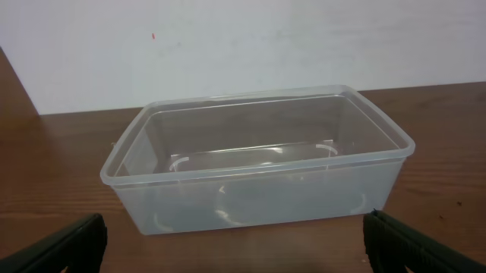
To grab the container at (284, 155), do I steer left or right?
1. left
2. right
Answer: 2.
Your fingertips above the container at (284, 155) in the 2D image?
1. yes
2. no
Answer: 2.
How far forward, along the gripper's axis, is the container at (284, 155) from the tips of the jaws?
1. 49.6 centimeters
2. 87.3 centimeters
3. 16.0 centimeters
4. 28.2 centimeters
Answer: 4.
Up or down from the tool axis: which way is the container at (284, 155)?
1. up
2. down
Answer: 2.
